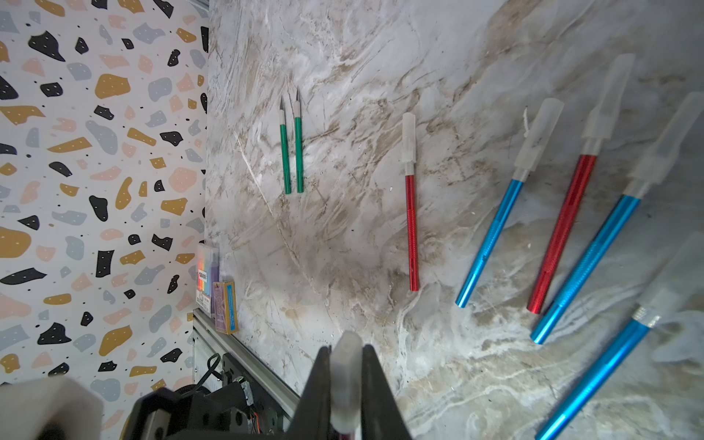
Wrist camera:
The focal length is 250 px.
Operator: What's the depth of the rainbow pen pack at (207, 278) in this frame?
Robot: 530 millimeters
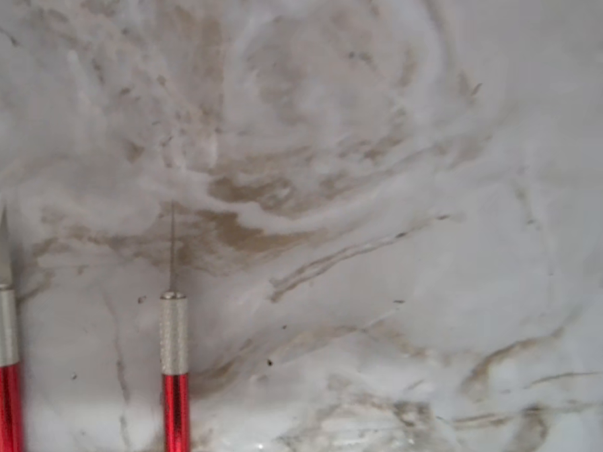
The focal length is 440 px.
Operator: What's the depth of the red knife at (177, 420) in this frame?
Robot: 118 millimeters
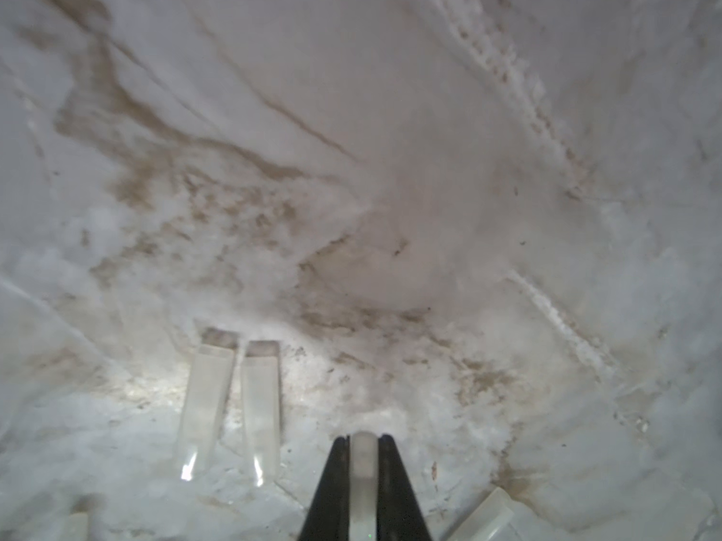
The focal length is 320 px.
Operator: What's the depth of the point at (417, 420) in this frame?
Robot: 126 millimeters
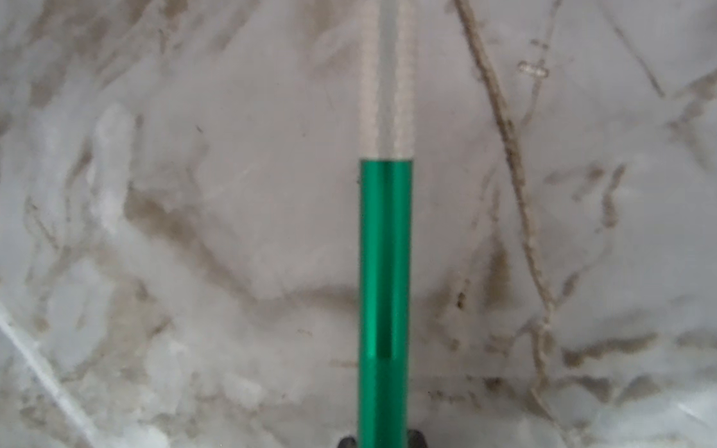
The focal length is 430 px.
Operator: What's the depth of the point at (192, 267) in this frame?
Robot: 108 millimeters
